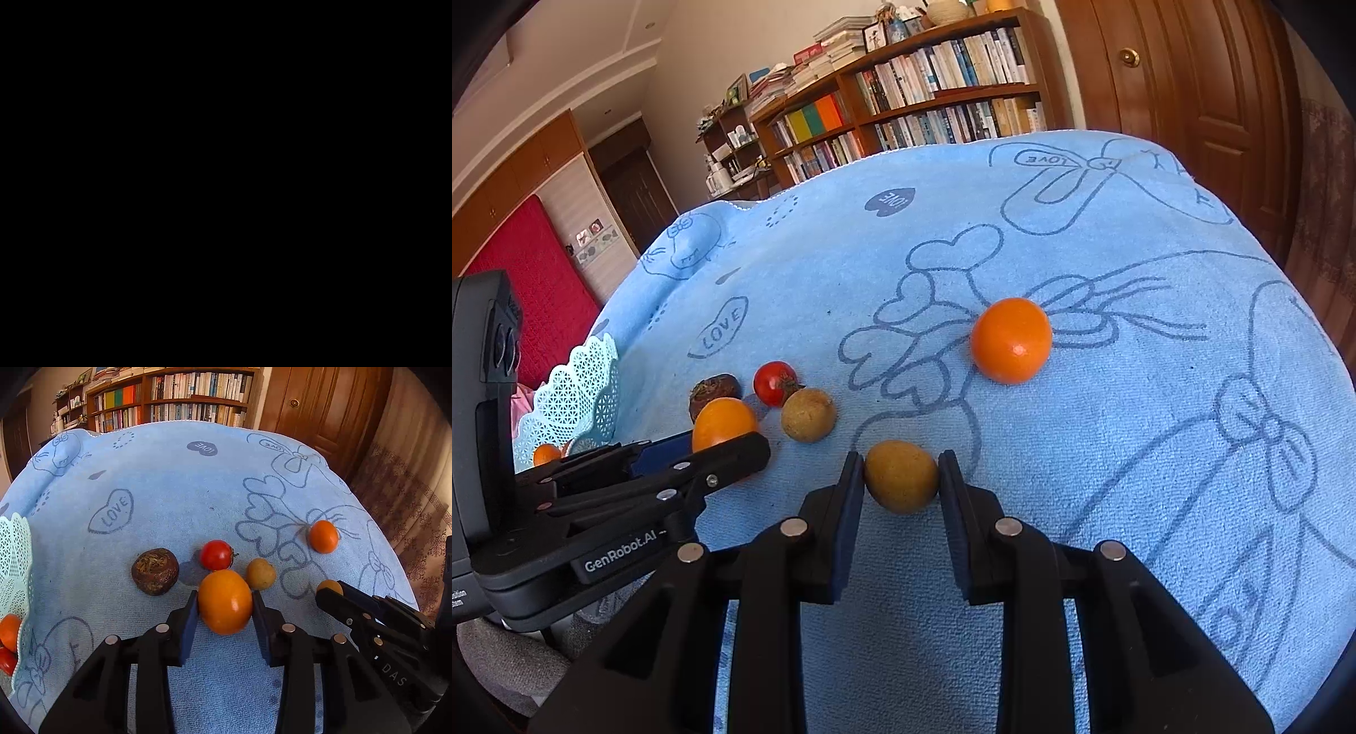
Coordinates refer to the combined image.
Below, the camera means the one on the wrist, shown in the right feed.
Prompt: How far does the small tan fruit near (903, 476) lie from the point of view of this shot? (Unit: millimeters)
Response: 112 millimeters.

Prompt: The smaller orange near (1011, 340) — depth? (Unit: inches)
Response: 5.6 inches.

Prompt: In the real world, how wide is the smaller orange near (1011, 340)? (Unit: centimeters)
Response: 3.6 centimeters.

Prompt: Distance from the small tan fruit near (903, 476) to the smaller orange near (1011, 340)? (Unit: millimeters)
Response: 73 millimeters.

